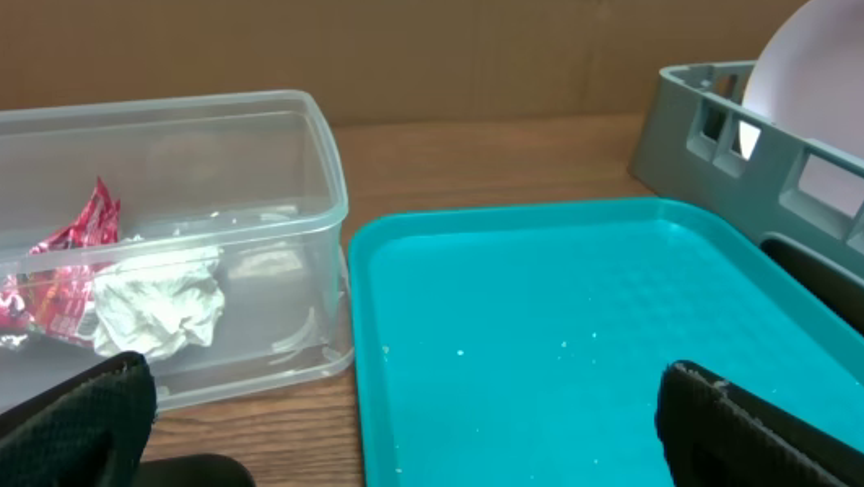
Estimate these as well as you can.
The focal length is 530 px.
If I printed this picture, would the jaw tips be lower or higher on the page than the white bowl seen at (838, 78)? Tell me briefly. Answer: In the picture, the jaw tips appear lower than the white bowl seen at (838, 78).
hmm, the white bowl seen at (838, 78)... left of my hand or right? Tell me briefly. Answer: Right for the white bowl.
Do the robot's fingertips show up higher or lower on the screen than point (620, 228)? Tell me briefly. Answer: The robot's fingertips are lower in the picture.
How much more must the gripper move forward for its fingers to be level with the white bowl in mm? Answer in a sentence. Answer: That'd be 307 mm.
